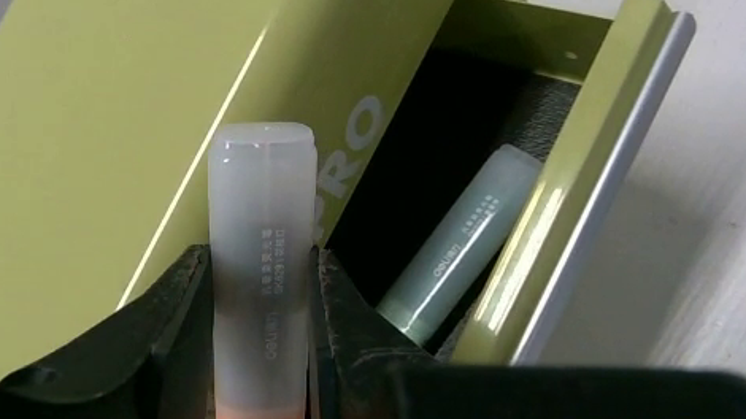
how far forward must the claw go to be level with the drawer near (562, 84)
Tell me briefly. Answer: Around 0.104 m forward.
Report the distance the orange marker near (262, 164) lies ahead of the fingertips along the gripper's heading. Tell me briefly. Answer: Approximately 0.006 m.
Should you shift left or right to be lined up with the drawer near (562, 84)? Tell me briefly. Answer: Easy: right.
